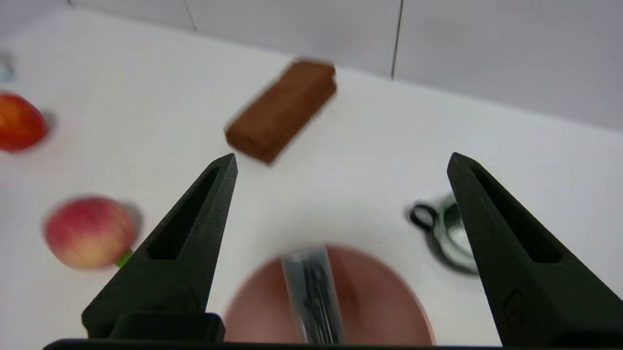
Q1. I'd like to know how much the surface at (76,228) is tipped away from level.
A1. 33°

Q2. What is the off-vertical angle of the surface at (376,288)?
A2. 26°

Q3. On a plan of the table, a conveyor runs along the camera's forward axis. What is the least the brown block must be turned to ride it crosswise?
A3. 59°

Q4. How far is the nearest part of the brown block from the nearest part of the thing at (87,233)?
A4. 5.6 inches

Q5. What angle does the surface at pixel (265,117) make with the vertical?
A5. 86°

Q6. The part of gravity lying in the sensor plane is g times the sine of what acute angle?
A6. 38°

